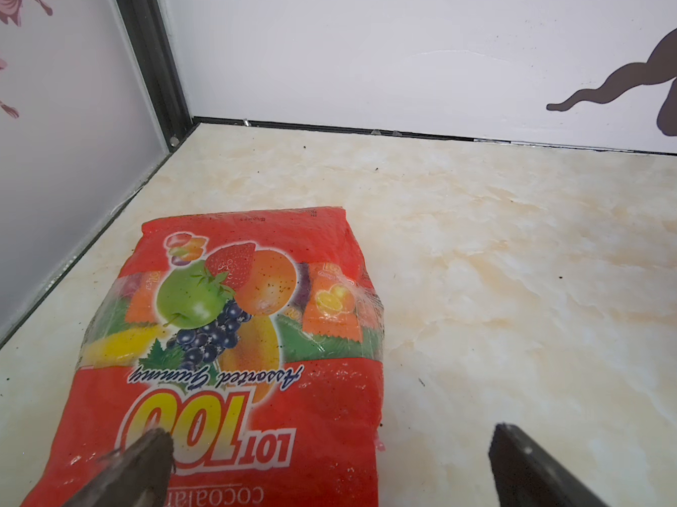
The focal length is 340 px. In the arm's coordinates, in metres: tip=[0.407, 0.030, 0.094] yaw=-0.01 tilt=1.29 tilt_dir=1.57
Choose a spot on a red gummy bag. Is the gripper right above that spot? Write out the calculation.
Red gummy bag: pixel (233, 339)
Spot straight below the gripper: (327, 499)
Gap right in the picture ≈ -0.045 m
Gap up in the picture ≈ 0.061 m
Picture right, in the arm's axes = (cos(yaw), sin(yaw)) = (cos(-0.01), sin(-0.01)) = (1.000, -0.010)
Picture up, in the arm's axes = (-sin(yaw), cos(yaw)) = (0.010, 1.000)
Move = gap right × picture right + gap up × picture up = -0.045 × (1.000, -0.010) + 0.061 × (0.010, 1.000) = (-0.044, 0.061) m
Goal = tip + move = (0.407, 0.030) + (-0.044, 0.061) = (0.363, 0.091) m
Length of the move = √((-0.044)² + 0.061²) = 0.075 m
Lined up (within 0.02 m)? 0.075 ≥ 0.02, so no
